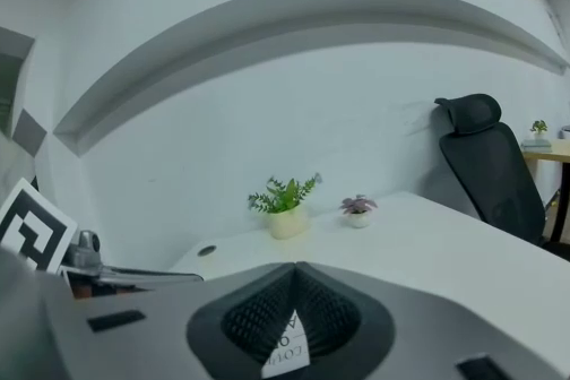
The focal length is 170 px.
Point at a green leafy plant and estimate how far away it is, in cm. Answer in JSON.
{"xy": [282, 197], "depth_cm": 49.6}
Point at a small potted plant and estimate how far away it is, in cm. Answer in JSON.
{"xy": [357, 208], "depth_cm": 39.6}
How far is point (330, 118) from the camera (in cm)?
55.3
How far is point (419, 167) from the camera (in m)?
0.574
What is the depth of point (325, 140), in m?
0.563
